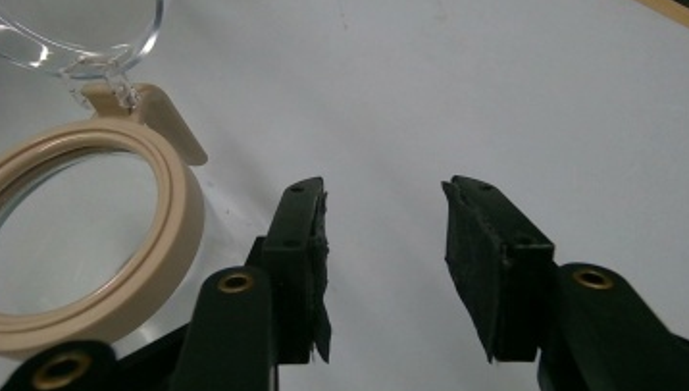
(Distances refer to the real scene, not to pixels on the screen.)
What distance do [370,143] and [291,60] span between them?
90 millimetres

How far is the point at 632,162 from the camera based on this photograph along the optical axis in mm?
234

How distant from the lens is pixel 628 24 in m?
0.29

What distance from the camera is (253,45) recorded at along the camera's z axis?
0.978ft

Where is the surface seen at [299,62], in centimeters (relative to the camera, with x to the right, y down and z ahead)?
(-3.1, -9.2, 28.7)

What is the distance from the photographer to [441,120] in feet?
0.84

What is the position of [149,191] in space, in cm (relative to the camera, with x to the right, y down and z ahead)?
(-11.2, -0.2, 24.1)

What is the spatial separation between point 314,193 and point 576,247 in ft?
0.57

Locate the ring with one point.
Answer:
[68,239]

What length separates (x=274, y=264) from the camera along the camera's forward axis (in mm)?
75

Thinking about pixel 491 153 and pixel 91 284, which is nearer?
pixel 91 284

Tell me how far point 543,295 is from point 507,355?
0.01 metres

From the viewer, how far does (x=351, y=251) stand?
0.22 m

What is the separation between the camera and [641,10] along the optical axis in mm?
296

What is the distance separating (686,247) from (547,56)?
14.4 centimetres

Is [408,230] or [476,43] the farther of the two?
[476,43]

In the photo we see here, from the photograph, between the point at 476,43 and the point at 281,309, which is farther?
the point at 476,43

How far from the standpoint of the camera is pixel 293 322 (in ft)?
0.25
